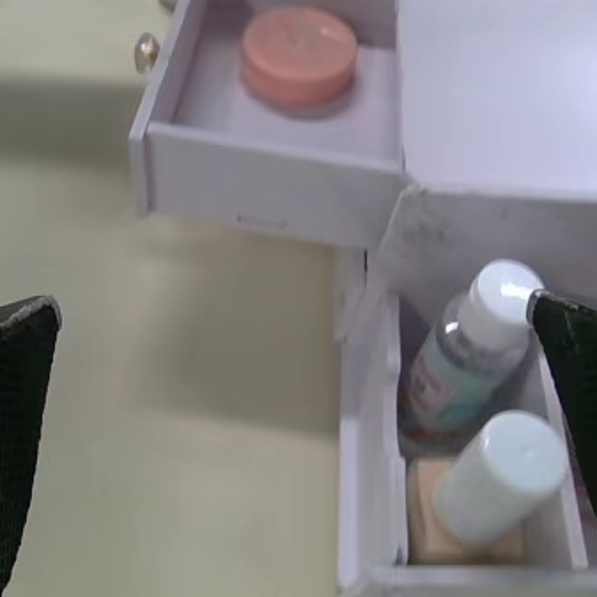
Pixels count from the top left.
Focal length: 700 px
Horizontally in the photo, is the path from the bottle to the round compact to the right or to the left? Left
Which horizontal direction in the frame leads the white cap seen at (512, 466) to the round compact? Left
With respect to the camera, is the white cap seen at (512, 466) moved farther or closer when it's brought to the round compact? Farther
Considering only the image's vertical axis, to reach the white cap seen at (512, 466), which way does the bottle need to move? Down
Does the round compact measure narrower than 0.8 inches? No
